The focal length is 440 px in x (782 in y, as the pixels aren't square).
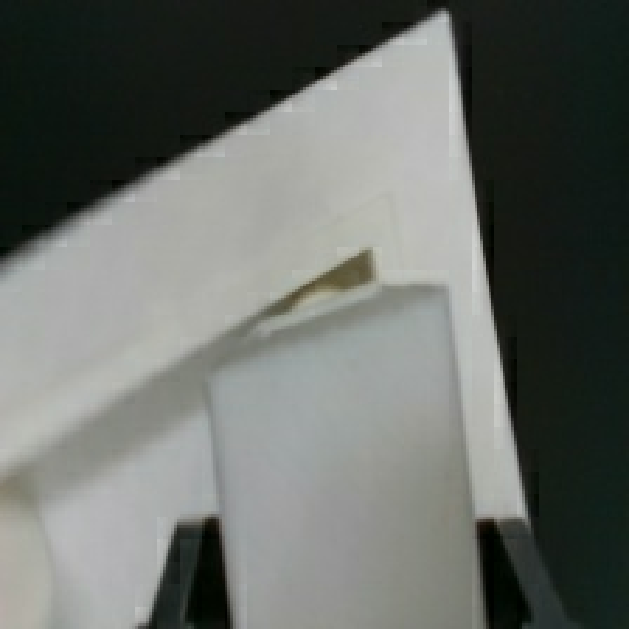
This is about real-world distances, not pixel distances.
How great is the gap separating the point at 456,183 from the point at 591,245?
0.061m

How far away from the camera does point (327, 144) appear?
0.111 meters

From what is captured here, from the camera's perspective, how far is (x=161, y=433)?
131 millimetres

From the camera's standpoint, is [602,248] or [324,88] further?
[602,248]

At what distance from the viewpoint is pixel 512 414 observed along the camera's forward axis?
0.147m

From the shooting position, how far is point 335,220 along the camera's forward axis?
113 millimetres

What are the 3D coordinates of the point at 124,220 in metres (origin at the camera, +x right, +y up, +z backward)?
(-0.049, 0.013, -0.113)

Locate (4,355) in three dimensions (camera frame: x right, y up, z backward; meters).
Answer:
(-0.083, -0.007, -0.117)

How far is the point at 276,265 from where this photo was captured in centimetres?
11.4

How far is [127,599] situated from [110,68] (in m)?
0.091

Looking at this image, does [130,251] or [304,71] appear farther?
[304,71]

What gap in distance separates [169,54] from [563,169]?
0.406 ft

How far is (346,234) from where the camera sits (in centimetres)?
11.3

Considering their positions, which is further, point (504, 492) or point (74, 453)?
point (74, 453)

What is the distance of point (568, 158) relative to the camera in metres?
0.140

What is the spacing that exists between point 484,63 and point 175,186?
9.3 centimetres

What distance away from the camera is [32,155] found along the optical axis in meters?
0.139

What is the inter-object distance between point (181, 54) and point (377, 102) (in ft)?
0.209

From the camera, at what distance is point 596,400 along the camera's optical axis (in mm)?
148

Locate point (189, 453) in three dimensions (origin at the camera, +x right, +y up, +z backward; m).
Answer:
(-0.037, -0.023, -0.128)

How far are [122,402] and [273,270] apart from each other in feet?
0.195
